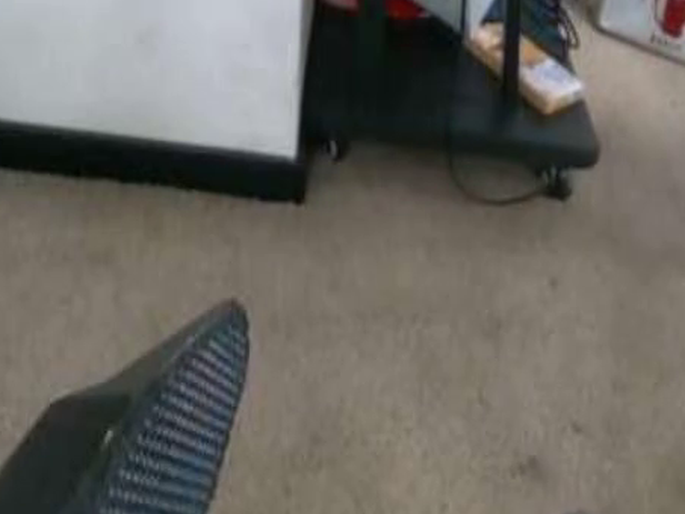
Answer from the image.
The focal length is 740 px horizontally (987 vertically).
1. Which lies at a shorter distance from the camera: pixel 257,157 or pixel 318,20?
Pixel 257,157
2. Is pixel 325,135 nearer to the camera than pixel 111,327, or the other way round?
Pixel 111,327
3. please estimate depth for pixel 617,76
1.333 m
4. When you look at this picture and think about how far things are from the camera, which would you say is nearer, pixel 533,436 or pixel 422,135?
Pixel 533,436
